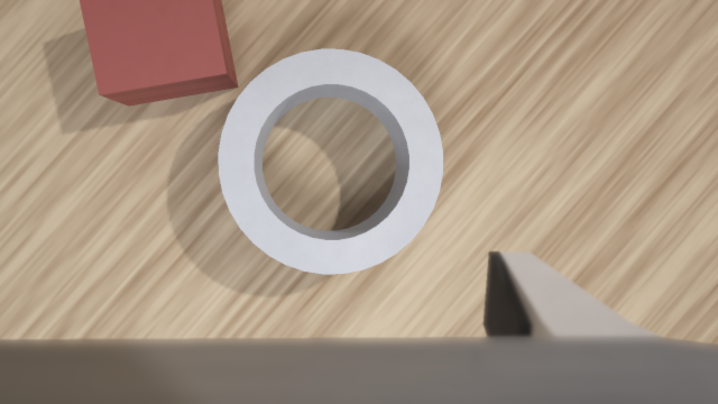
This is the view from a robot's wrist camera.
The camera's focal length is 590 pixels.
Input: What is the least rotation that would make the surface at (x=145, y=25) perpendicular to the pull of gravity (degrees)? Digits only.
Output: 0
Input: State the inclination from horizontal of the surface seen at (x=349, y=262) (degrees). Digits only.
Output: 0
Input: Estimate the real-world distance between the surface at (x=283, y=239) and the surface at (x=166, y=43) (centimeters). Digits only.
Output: 10.9
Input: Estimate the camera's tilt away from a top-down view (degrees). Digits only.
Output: 5
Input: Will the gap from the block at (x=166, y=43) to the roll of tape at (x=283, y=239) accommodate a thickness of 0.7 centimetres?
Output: Yes
